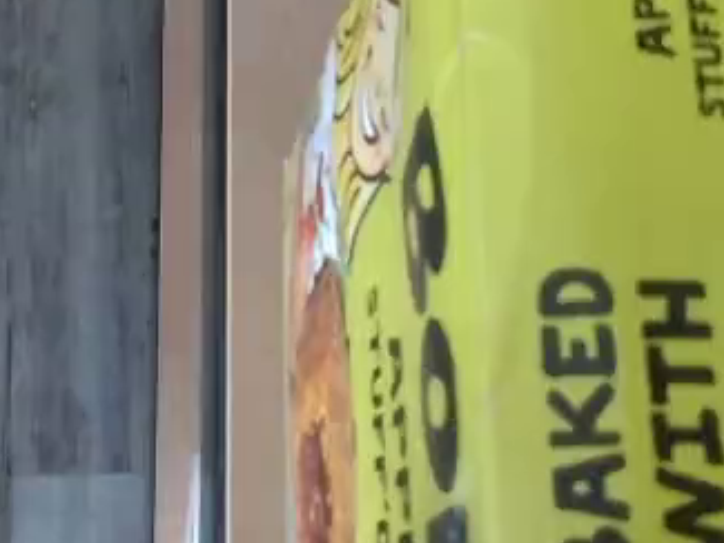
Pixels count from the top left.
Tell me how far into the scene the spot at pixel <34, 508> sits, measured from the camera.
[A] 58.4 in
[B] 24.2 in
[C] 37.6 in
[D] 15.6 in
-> [C] 37.6 in
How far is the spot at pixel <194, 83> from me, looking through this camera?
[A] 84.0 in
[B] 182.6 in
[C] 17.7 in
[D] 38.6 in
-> [D] 38.6 in
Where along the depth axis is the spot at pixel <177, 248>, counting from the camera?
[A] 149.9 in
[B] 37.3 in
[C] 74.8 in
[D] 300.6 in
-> [B] 37.3 in
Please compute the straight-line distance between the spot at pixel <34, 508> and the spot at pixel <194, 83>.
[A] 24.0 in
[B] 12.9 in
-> [B] 12.9 in
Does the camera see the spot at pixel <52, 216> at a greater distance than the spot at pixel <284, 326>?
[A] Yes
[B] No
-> [A] Yes
